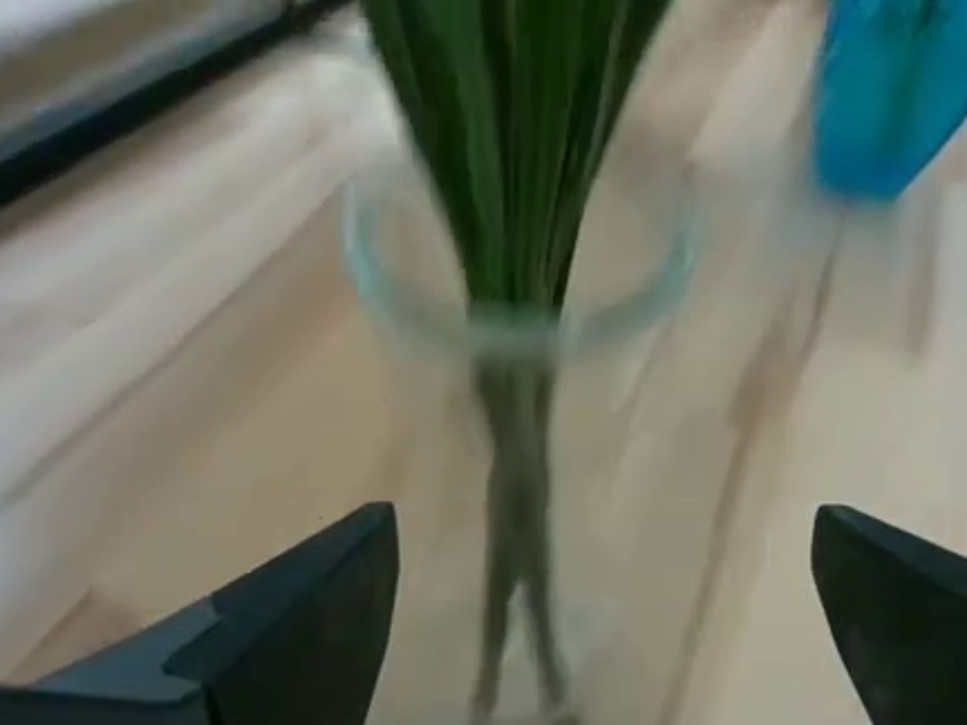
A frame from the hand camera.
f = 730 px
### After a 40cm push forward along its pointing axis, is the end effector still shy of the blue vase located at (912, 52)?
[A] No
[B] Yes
A

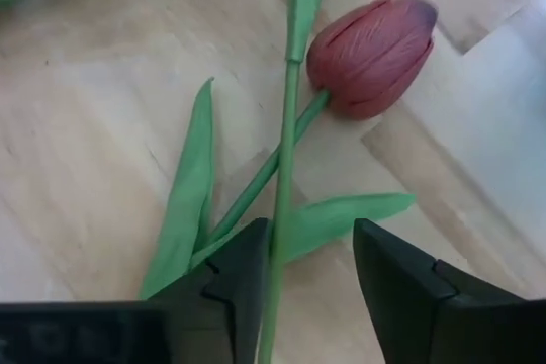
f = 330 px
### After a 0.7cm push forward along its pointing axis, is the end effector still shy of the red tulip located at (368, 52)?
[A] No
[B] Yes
B

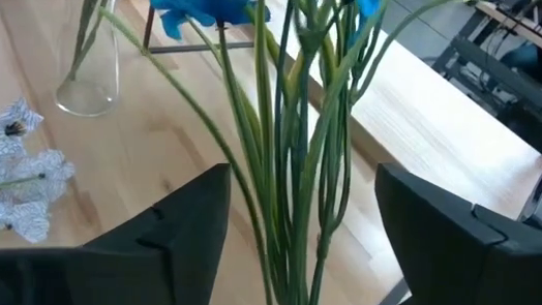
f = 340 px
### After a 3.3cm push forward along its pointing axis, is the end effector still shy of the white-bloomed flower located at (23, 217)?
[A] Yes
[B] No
A

